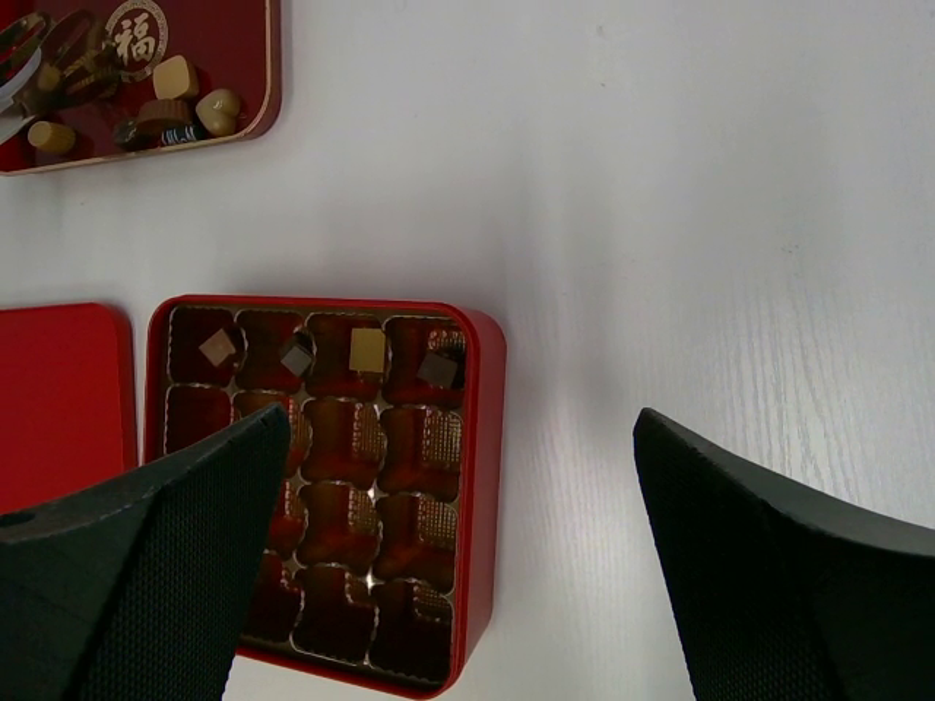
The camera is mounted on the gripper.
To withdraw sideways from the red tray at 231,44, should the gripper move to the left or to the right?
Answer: right
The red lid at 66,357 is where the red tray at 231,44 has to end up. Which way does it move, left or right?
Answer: left
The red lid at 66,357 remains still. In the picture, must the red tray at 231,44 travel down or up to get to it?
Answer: down
